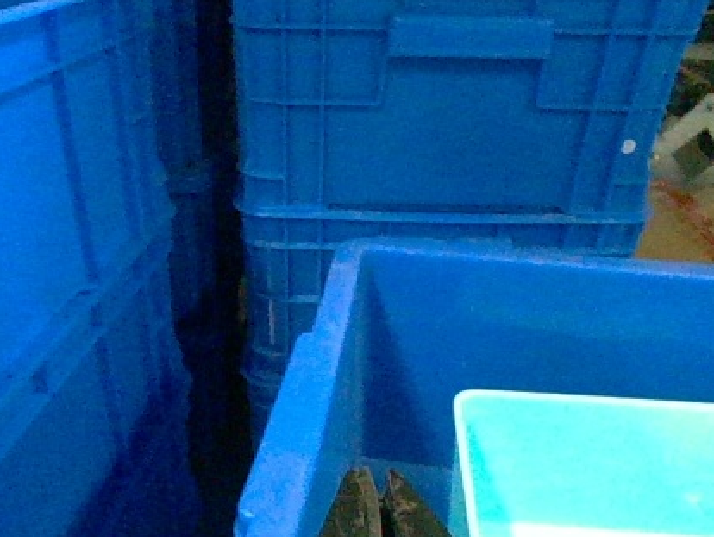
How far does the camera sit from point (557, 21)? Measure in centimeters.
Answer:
48.2 centimeters
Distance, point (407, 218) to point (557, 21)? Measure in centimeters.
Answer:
16.1 centimeters
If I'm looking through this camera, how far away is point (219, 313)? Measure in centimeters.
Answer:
64.6 centimeters
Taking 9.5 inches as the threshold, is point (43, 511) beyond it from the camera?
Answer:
yes
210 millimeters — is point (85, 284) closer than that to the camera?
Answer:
no
